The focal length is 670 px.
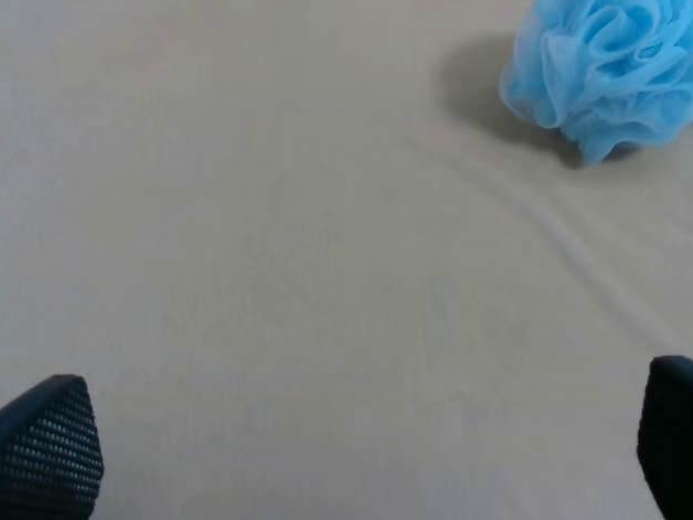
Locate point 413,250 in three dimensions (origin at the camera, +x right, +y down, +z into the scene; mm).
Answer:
(43, -6, 434)

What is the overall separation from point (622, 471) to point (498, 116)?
0.265 m

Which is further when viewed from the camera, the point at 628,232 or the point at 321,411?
the point at 628,232

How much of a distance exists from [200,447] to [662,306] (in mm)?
286

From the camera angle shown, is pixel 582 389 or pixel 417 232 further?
pixel 417 232

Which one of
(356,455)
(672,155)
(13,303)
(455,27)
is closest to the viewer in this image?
(356,455)

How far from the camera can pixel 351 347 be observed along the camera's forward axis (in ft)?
1.294

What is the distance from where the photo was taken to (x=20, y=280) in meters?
0.413

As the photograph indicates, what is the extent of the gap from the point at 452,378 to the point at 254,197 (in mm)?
180

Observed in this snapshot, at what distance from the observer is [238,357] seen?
0.389 meters

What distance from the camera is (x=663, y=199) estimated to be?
464 mm

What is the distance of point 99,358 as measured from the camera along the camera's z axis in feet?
1.267

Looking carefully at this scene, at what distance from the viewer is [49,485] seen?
10.3 centimetres

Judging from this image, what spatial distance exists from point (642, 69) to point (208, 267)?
0.975 feet

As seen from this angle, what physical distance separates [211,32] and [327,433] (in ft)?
1.139

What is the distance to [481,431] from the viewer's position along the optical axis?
368 mm

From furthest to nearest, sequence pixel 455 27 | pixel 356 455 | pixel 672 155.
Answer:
pixel 455 27
pixel 672 155
pixel 356 455

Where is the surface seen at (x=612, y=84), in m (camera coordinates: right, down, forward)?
(0.167, -0.110, 0.424)

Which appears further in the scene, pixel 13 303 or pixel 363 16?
pixel 363 16

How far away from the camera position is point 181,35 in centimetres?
54.5

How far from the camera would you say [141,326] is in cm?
39.8

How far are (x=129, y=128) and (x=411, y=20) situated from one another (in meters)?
0.247

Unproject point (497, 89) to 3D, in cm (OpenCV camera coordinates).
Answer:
(11.6, -13.1, 52.0)
